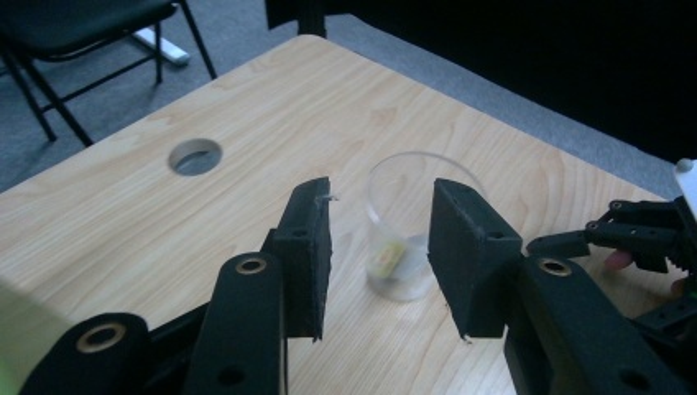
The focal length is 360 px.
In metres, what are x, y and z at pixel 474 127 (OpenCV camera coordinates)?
(0.136, -0.076, 0.386)

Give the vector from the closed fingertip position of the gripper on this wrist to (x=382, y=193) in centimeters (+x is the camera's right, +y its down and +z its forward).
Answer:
(1.2, -1.0, 11.9)

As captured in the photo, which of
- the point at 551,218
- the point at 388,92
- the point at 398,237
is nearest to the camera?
the point at 398,237

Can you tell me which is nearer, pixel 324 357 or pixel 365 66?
pixel 324 357

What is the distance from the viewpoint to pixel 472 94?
54.41 inches

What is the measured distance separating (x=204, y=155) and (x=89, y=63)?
153.3 centimetres

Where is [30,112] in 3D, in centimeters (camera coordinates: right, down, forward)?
(-111.1, -29.7, 123.6)

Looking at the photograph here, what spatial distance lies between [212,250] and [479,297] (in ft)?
0.792

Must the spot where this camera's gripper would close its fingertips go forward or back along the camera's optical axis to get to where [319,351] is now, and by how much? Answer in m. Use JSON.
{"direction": "forward", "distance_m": 0.124}

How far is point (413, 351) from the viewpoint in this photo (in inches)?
9.43

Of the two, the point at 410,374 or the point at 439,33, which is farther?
the point at 439,33

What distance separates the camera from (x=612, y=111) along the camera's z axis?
111.6 cm

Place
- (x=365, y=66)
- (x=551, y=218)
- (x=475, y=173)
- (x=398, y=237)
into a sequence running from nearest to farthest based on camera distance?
(x=398, y=237)
(x=551, y=218)
(x=475, y=173)
(x=365, y=66)

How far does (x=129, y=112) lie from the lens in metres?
1.274

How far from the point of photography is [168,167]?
329 mm

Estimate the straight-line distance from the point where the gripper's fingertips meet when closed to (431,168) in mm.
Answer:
126

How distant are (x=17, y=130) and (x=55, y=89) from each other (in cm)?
25.1

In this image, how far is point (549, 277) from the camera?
0.068 m

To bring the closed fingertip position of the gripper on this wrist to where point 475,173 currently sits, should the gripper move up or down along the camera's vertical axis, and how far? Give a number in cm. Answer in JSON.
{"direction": "up", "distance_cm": 3.1}

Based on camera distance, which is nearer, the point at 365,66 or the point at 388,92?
the point at 388,92

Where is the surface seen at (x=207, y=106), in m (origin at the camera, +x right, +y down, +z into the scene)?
(-0.152, -0.099, 0.385)

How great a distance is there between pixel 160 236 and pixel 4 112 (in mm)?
1448

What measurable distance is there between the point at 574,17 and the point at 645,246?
1059 millimetres

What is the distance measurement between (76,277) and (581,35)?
128.5 cm

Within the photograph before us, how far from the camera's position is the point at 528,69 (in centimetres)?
119.1

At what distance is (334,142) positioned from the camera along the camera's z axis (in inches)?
14.20

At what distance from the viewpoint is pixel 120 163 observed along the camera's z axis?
0.328 meters
